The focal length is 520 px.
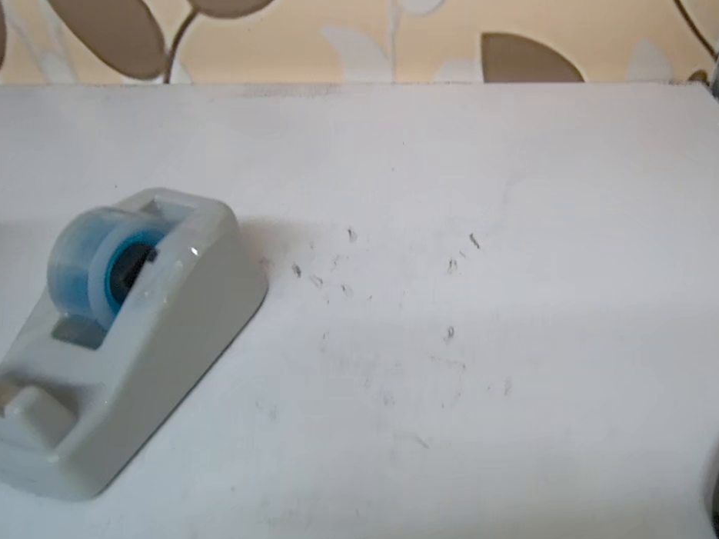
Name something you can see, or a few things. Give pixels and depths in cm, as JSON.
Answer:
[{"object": "tape dispenser", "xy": [104, 346], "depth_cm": 22.4}]

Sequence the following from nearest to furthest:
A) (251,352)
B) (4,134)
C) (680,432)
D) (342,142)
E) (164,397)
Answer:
(680,432) < (164,397) < (251,352) < (342,142) < (4,134)

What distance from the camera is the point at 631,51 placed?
43.4 centimetres

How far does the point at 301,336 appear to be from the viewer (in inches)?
10.27

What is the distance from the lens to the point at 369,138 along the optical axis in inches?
15.18

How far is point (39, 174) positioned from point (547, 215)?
0.320m

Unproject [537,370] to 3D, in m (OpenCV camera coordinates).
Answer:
(0.083, 0.044, 0.226)

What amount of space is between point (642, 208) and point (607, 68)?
0.698 ft

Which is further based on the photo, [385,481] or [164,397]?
[164,397]

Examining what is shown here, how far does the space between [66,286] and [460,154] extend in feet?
0.775

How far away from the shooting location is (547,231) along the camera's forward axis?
11.54 inches

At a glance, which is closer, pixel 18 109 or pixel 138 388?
pixel 138 388

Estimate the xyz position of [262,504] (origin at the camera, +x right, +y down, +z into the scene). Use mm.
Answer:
(-33, 82, 206)

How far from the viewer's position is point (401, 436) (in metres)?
0.215

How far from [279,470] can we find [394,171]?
0.202m

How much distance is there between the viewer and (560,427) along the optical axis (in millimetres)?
205

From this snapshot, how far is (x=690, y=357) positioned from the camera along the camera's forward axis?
216 mm

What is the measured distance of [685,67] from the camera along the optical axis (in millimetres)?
434
